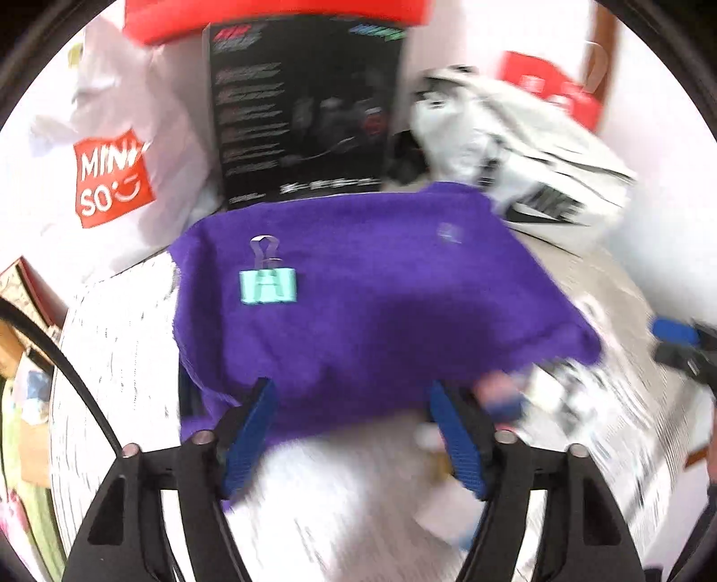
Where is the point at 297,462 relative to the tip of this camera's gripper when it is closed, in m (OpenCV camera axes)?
(-0.036, 0.061, 0.023)

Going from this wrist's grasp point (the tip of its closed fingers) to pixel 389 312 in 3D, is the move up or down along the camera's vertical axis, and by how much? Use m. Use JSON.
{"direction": "up", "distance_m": 0.034}

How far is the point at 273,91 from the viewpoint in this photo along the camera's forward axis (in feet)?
0.67

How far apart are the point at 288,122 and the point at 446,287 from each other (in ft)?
0.78

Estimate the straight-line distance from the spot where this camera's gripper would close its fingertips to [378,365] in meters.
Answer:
0.07

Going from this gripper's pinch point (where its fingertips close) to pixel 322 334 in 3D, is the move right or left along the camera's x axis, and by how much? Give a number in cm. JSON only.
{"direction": "left", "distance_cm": 2.4}

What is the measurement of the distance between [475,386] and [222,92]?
1.126 feet

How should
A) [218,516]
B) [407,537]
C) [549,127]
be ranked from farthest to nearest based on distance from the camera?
1. [549,127]
2. [407,537]
3. [218,516]

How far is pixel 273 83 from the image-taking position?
195 mm

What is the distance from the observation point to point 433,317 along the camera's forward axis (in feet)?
0.74

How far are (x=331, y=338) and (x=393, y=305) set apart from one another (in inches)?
2.39

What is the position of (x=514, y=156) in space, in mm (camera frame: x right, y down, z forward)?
(198, -192, 259)

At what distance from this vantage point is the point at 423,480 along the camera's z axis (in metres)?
0.15

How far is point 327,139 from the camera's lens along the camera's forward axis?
271 millimetres

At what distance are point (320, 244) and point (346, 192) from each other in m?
0.12

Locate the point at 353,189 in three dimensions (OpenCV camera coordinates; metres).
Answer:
(-0.001, -0.162, 0.339)

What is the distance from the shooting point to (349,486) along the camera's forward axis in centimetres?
14.7

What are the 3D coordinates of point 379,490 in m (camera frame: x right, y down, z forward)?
(0.016, 0.113, 0.147)

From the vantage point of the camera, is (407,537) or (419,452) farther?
(419,452)

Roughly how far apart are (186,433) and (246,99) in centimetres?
29.1

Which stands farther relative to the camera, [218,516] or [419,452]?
[419,452]

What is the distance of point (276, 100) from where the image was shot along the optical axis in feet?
0.70

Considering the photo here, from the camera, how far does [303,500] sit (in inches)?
5.46

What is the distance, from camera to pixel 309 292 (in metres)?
0.23

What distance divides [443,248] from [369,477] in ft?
0.77

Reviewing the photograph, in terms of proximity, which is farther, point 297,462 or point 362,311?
point 362,311

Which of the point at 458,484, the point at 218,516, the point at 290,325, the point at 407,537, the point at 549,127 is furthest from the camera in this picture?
the point at 549,127
